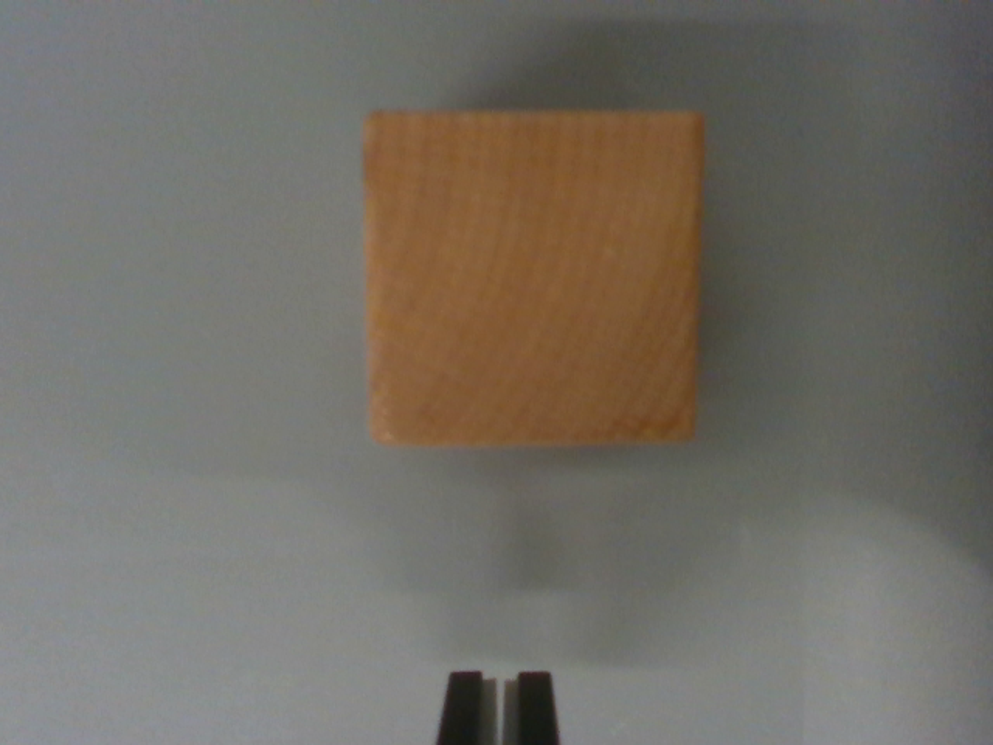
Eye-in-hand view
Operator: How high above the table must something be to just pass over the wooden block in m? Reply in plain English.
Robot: The top of the wooden block is 0.044 m above the table.
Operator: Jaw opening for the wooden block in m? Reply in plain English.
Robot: The true width of the wooden block is 0.043 m.
